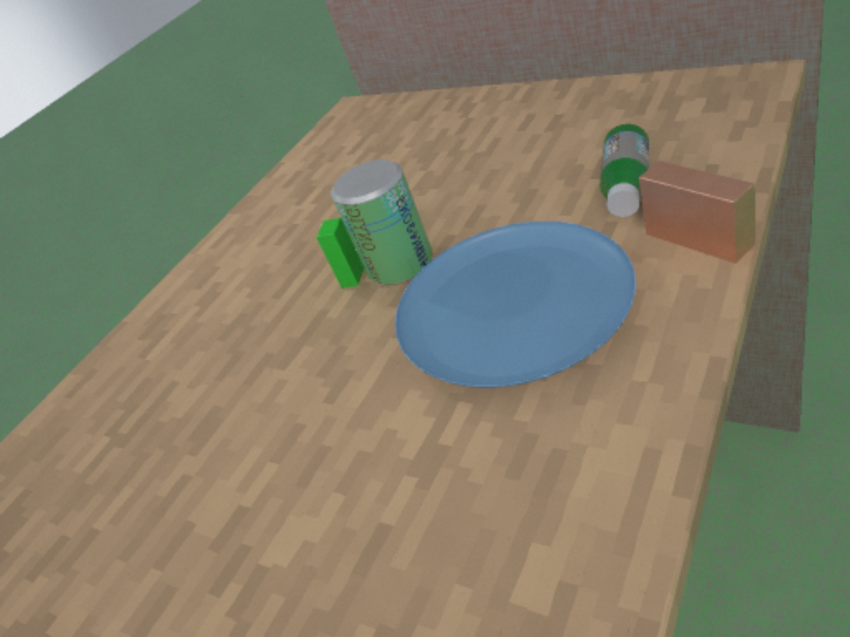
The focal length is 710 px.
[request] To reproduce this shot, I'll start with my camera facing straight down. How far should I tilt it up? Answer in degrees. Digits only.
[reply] 51
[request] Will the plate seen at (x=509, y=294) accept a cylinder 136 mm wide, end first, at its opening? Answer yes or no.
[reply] Yes.
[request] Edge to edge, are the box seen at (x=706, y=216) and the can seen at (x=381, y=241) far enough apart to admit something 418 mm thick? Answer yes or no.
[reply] No.
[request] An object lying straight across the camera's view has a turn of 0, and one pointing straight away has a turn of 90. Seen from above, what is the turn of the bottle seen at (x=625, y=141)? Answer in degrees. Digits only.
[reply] 77
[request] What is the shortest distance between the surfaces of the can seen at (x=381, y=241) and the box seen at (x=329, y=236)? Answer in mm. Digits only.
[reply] 6
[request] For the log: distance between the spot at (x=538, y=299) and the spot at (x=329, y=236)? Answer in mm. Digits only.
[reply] 221
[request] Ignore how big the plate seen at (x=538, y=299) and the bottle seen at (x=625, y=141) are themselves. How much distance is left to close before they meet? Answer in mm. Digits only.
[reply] 30
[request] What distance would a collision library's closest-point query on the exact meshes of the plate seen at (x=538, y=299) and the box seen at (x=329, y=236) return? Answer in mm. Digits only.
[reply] 76
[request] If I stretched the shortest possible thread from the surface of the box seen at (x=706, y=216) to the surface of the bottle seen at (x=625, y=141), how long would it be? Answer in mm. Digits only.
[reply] 16
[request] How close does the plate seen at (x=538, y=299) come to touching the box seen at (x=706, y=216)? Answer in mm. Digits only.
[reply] 38
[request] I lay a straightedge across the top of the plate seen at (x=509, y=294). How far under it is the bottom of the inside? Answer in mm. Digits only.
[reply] 14
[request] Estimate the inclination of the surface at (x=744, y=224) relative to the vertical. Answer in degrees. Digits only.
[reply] 0
